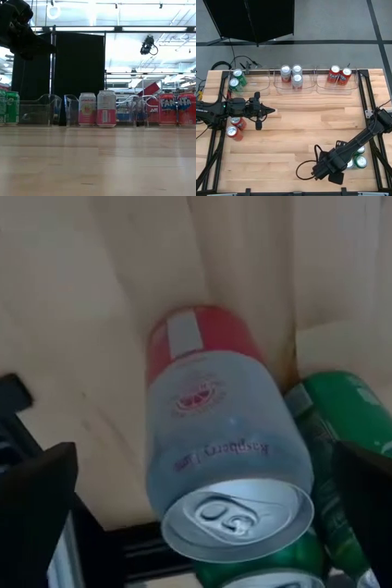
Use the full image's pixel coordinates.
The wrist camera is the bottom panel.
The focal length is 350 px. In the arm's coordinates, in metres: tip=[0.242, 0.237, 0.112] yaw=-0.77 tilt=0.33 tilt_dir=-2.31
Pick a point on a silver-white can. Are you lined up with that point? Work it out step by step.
Silver-white can: pixel (221, 446)
Spot straight below the gripper: (185, 333)
Error right in the image ≈ 0.009 m
Error up in the image ≈ -0.004 m
Image right, in the arm's axes = (cos(yaw), sin(yaw)) = (cos(-0.77), sin(-0.77)) = (0.718, -0.696)
Image up, in the arm's axes = (-sin(yaw), cos(yaw)) = (0.696, 0.718)
Move = error right · image right + error up · image up = 0.009 · (0.718, -0.696) + (-0.004) · (0.696, 0.718) = (0.004, -0.009) m
Goal = tip + move = (0.242, 0.237) + (0.004, -0.009) = (0.246, 0.228) m
Length of the move = √(0.004² + (-0.009)²) = 0.010 m
Lined up (within 0.02 m)? 0.010 < 0.02, so yes
